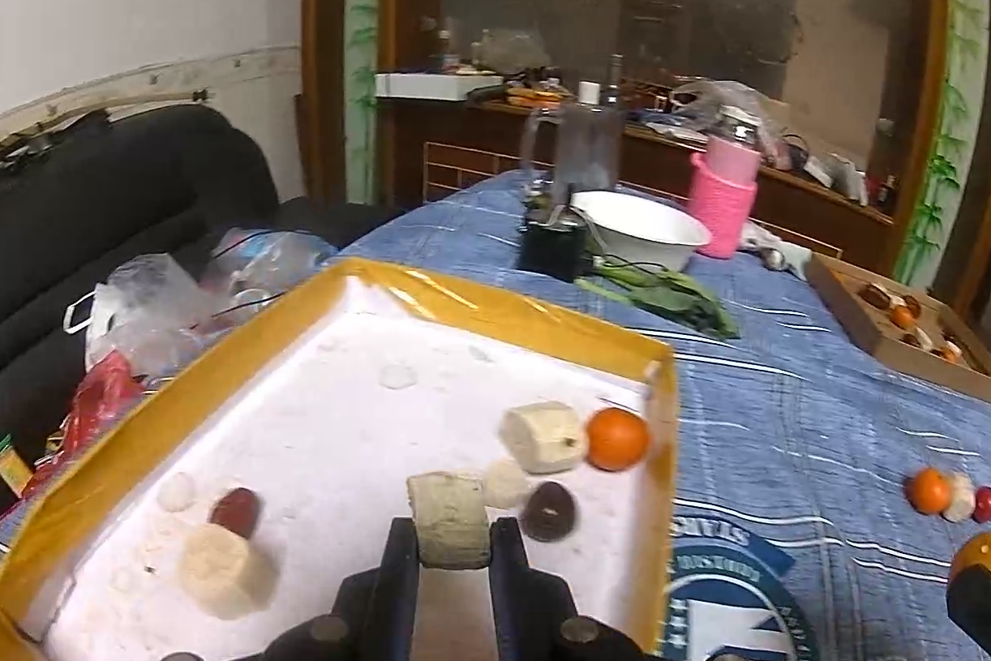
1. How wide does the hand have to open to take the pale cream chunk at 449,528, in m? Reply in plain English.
A grasp on the pale cream chunk at 449,528 requires a jaw opening of about 0.017m.
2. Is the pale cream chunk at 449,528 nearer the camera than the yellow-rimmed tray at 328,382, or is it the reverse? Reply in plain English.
Weighing the pale cream chunk at 449,528 against the yellow-rimmed tray at 328,382 for camera distance, the nearer is the pale cream chunk.
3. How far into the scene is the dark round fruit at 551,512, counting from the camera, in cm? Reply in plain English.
The z-distance from the camera to the dark round fruit at 551,512 is 21.2cm.
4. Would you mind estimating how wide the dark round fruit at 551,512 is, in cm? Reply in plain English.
The real-world width of the dark round fruit at 551,512 is close to 2.5cm.
